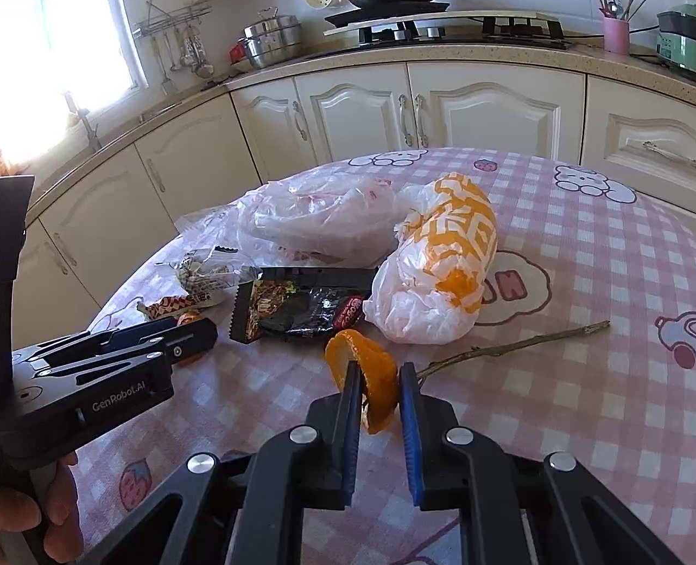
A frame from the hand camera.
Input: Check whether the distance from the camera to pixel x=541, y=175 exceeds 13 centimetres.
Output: Yes
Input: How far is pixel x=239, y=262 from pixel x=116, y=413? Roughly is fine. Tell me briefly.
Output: The real-world distance between pixel x=239, y=262 and pixel x=116, y=413 is approximately 14 centimetres.
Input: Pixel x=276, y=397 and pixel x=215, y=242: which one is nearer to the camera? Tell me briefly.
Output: Between pixel x=276, y=397 and pixel x=215, y=242, the one more in the foreground is pixel x=276, y=397.
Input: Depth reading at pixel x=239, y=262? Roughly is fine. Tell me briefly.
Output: The depth of pixel x=239, y=262 is 21 centimetres.
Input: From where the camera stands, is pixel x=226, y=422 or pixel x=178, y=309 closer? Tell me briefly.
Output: Checking pixel x=226, y=422 against pixel x=178, y=309, the one with less depth is pixel x=226, y=422.
